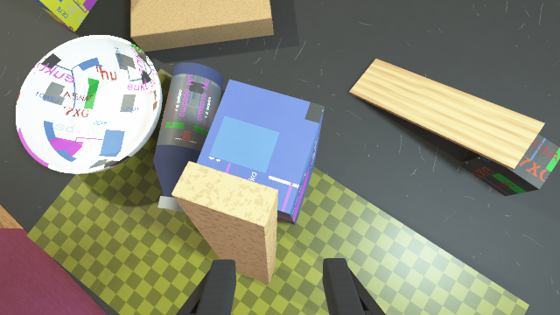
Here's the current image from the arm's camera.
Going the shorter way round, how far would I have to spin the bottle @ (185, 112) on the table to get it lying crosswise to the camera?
~82°.

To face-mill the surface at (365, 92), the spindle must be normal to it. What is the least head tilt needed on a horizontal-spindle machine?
~70°.

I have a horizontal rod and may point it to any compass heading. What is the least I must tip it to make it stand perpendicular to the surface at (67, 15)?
~0°.

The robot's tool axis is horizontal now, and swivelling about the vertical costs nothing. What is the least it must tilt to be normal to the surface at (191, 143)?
~56°.

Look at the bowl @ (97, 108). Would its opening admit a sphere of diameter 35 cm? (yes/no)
No.

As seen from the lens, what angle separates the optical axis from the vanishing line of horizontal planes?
~76°.

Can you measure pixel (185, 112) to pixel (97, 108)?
~16 cm.

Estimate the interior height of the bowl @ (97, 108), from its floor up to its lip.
~5 cm.

